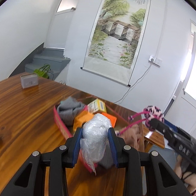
Operator: i need the depth for the small grey box @ x=29, y=81
Robot: Approximately 42.0 centimetres.
Operator: how far away is the wooden table @ x=18, y=108 from the camera in this shot
Robot: Depth: 27.2 centimetres.
Operator: Measure how much further back the point at x=121, y=76 is relative to the earmuffs @ x=155, y=114.
Robot: Looks like 104.2 centimetres.
Operator: Seen from the camera, which is farther off, the red box @ x=62, y=128 or the yellow carton @ x=97, y=105?
Robot: The yellow carton, by depth.
Operator: Tell me the distance from the viewpoint to the point at x=126, y=107.
Robot: 132.8 centimetres or so.
Operator: Estimate the camera's range to the point at x=96, y=28.
Robot: Close to 108.8 centimetres.
